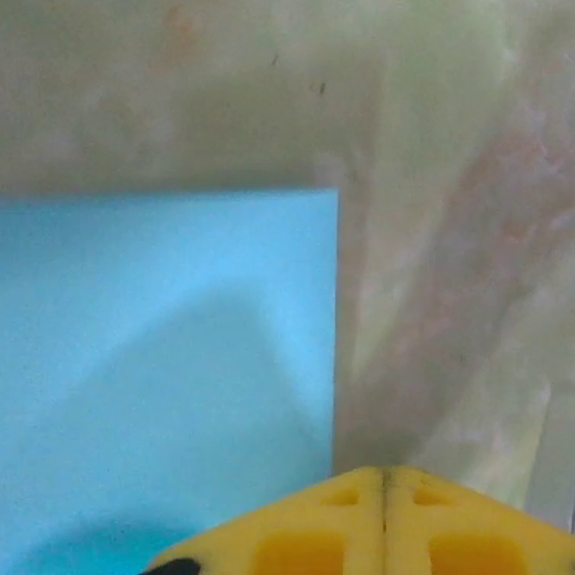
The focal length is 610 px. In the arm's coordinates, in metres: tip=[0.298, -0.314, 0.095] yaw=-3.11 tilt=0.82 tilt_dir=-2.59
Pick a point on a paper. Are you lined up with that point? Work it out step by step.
Paper: at (126, 352)
Going straight down, the gripper lands at: (172, 354)
Gap right in the image ≈ -0.011 m
Gap up in the image ≈ 0.002 m
Image right, in the arm's axes = (cos(yaw), sin(yaw)) = (cos(-3.11), sin(-3.11)) = (-1.000, -0.032)
Image up, in the arm's axes = (-sin(yaw), cos(yaw)) = (0.032, -1.000)
Move = gap right × image right + gap up × image up = -0.011 × (-1.000, -0.032) + 0.002 × (0.032, -1.000) = (0.011, -0.002) m
Goal = tip + move = (0.298, -0.314) + (0.011, -0.002) = (0.309, -0.316) m
Distance to move = √(0.011² + (-0.002)²) = 0.011 m
Lined up (within 0.02 m)? 0.011 < 0.02, so yes
